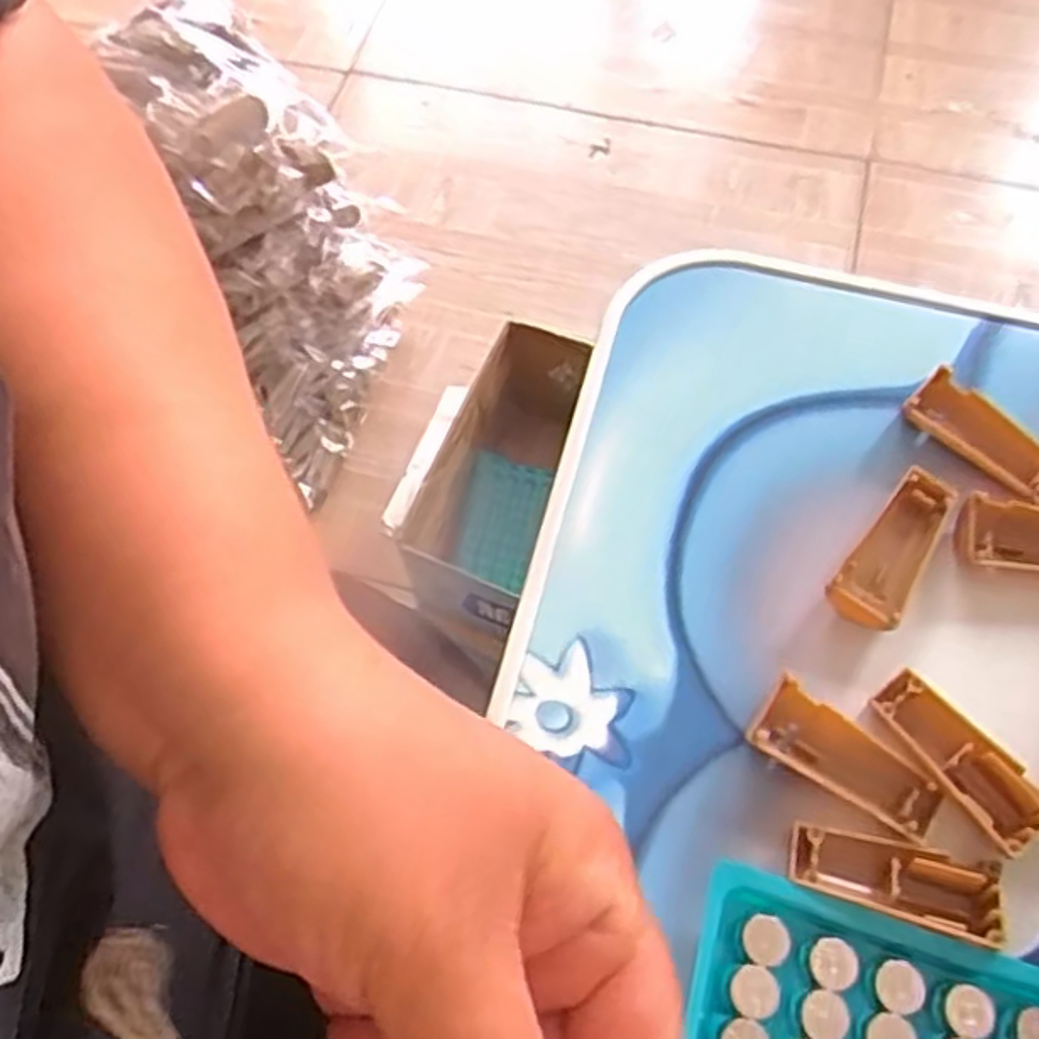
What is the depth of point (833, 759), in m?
0.245
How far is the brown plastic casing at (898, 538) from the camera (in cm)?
27.4
